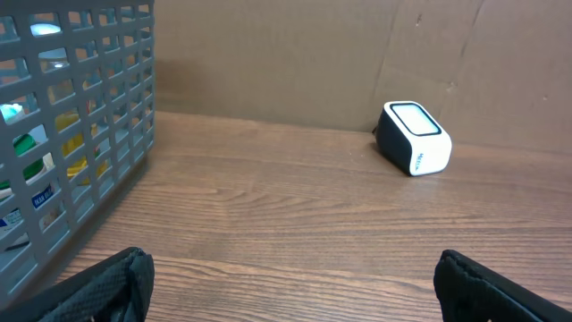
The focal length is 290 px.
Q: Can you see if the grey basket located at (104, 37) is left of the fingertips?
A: yes
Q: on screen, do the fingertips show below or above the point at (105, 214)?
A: below
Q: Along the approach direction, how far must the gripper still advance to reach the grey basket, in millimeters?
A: about 200 millimetres
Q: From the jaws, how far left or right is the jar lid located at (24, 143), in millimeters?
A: left: 176 millimetres
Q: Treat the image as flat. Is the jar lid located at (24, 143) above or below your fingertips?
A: above
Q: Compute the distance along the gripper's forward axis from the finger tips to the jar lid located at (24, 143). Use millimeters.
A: about 108 millimetres
